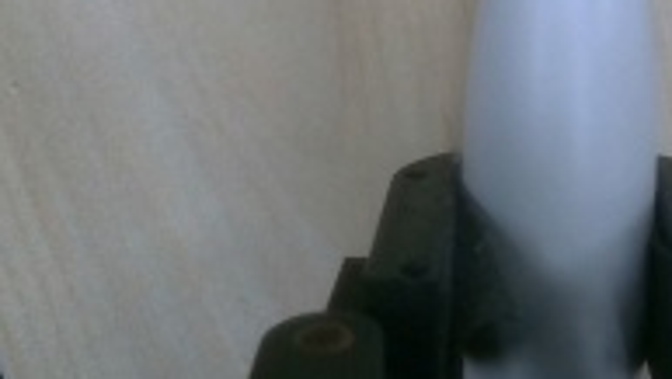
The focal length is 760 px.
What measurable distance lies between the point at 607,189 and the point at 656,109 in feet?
0.038

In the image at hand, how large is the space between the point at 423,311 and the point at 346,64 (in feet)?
0.175

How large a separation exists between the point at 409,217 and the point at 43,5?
72mm

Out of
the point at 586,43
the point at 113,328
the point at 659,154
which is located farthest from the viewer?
the point at 113,328

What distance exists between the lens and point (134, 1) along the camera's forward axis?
11.9 cm

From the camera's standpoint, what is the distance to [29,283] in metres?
0.133

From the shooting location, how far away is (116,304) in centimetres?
13.1

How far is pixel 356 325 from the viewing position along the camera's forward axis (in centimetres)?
7.2

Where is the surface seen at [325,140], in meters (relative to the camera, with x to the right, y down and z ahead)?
(-0.001, -0.008, 0.119)

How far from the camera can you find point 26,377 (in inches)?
5.42

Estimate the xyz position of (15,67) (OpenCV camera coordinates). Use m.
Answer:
(-0.048, -0.019, 0.125)

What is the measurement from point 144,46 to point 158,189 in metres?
0.022

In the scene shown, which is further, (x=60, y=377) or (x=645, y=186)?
(x=60, y=377)

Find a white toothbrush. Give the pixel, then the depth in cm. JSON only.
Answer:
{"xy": [562, 95], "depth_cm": 7.8}

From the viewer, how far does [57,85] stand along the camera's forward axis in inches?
4.91

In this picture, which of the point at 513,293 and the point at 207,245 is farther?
the point at 207,245

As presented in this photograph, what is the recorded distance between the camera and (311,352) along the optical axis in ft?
0.227

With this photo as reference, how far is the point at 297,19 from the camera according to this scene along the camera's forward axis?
0.378ft
